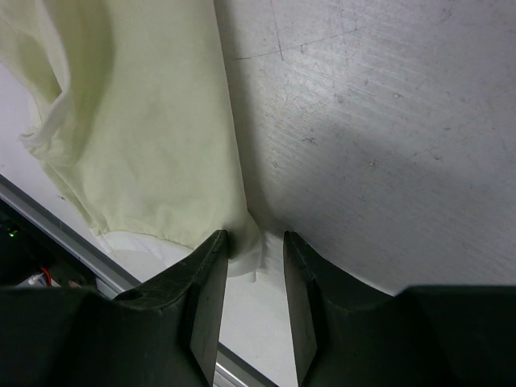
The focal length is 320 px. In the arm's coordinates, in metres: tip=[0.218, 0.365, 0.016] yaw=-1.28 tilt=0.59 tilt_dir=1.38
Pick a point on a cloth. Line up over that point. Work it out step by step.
Cloth: at (131, 136)
Where the gripper would land: (256, 225)
Gap right in the picture ≈ -0.075 m
Gap up in the picture ≈ 0.029 m
Picture right, in the arm's axes = (cos(yaw), sin(yaw)) = (cos(-1.28), sin(-1.28)) = (0.287, -0.958)
Picture up, in the arm's axes = (-sin(yaw), cos(yaw)) = (0.958, 0.287)
Move = gap right · picture right + gap up · picture up = -0.075 · (0.287, -0.958) + 0.029 · (0.958, 0.287) = (0.006, 0.080) m
New position = tip + move = (0.218, 0.365) + (0.006, 0.080) = (0.224, 0.445) m
Length of the move = √(0.006² + 0.080²) = 0.080 m
Lined up already (within 0.02 m)? 0.080 ≥ 0.02, so no
